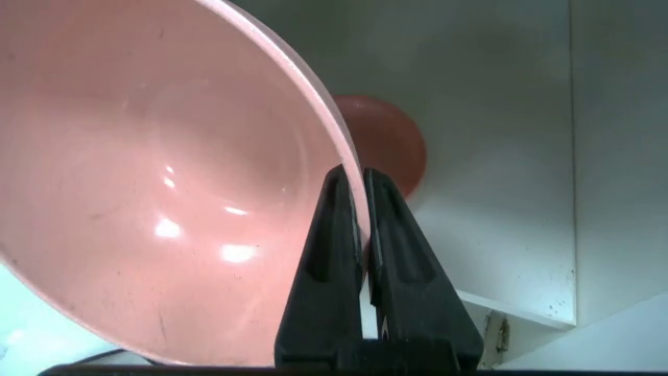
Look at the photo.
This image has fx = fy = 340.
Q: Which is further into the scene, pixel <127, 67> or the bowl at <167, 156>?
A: the bowl at <167, 156>
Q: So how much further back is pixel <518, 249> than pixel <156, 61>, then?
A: 0.156 meters
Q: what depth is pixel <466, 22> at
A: 0.502 meters
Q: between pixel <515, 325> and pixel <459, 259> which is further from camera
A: pixel <515, 325>
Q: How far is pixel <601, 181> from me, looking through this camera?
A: 0.262 meters
